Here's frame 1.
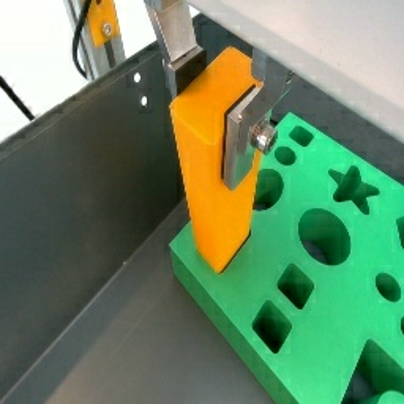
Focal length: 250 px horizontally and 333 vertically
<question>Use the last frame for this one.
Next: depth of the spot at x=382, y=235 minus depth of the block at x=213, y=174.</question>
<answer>Around 12.6 centimetres, I think.</answer>
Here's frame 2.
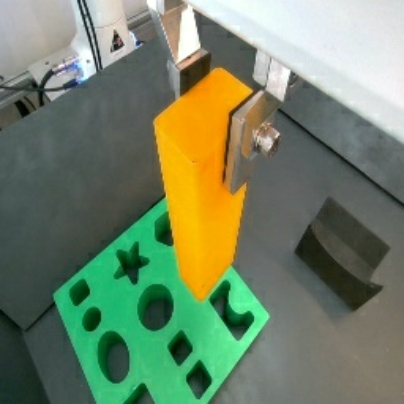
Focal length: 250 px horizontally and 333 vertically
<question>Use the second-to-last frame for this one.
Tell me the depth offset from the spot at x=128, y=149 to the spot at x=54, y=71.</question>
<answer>24.0 centimetres more distance.</answer>
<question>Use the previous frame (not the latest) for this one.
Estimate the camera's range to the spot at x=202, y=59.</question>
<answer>Close to 12.9 centimetres.</answer>
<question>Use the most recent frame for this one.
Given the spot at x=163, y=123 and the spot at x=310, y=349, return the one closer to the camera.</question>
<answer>The spot at x=163, y=123 is nearer.</answer>
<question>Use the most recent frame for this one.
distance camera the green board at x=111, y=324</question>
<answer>Roughly 35.0 centimetres from the viewpoint.</answer>
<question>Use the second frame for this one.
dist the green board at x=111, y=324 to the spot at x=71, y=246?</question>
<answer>My estimate is 13.6 centimetres.</answer>
